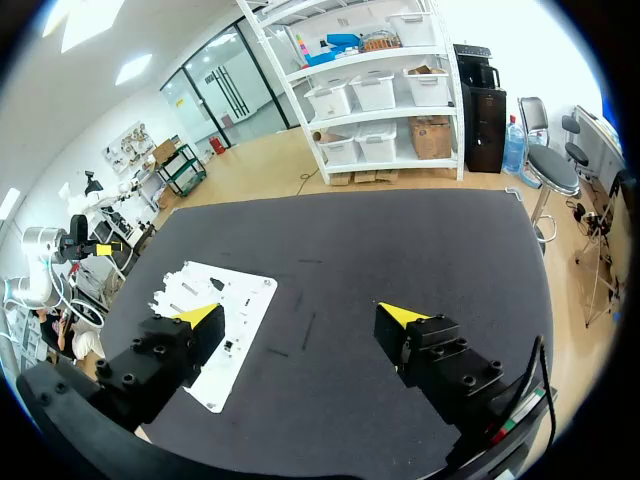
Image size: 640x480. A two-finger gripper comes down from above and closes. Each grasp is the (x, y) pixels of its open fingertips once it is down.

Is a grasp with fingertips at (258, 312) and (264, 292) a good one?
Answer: No

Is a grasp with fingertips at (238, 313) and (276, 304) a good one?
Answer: Yes

